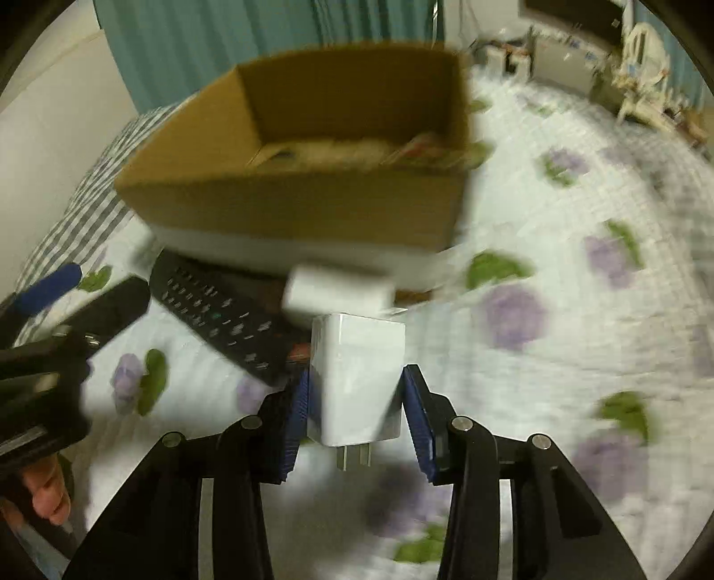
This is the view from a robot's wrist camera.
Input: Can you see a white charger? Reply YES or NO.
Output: YES
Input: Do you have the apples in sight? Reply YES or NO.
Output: NO
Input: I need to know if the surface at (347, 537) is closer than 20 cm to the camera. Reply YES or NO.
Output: YES
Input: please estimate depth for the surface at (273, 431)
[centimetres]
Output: The surface at (273, 431) sits about 7.3 cm away.
